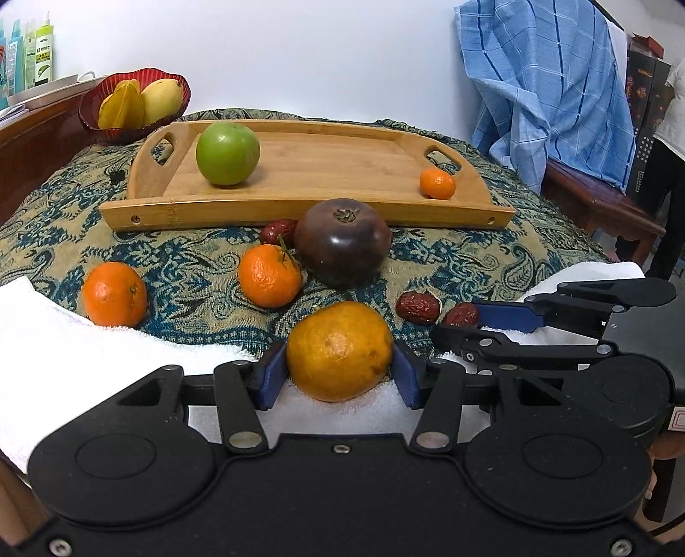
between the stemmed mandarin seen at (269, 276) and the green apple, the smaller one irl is the stemmed mandarin.
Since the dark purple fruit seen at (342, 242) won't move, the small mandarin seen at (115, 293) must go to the right in the image to meet it.
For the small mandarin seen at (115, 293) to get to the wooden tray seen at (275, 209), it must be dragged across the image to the right.
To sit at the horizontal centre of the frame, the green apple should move right.
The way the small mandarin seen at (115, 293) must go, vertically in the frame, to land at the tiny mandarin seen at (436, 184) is up.
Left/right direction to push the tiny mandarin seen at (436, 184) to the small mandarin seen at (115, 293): left.
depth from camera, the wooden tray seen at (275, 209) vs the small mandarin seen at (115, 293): farther
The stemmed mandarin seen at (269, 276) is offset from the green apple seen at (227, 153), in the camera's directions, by 5.5 centimetres to the right, 10.3 centimetres down and 6.4 centimetres back.
